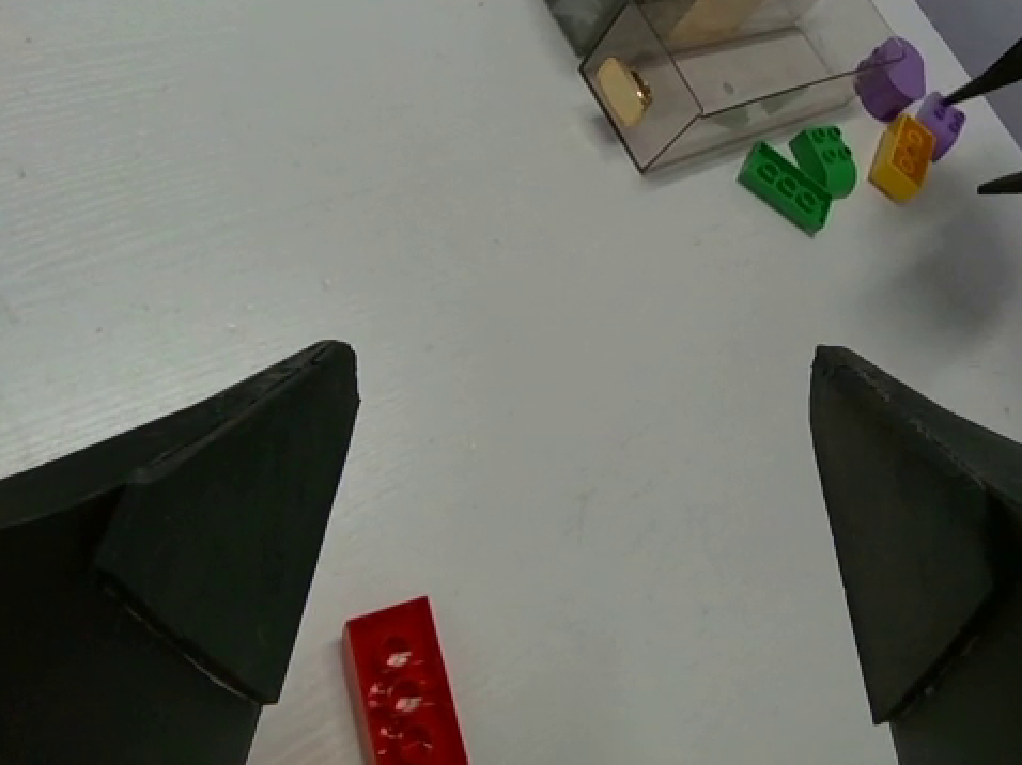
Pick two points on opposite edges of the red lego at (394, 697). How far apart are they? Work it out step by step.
Actual size ≈ 3.3 cm
Edge pixels: (355, 707), (447, 685)
Apparent size = √((447 − 355)² + (707 − 685)²) = 95 px
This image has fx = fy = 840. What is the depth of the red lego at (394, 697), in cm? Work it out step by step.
Distance from the camera = focal length × actual size ÷ apparent size = 840 × 3.3 ÷ 95 = 29.2 cm
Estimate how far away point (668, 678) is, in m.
0.377
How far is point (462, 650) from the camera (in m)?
0.341
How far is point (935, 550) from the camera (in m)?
0.091
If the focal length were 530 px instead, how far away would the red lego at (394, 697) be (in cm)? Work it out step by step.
Distance from the camera = focal length × actual size ÷ apparent size = 530 × 3.3 ÷ 95 = 18.4 cm
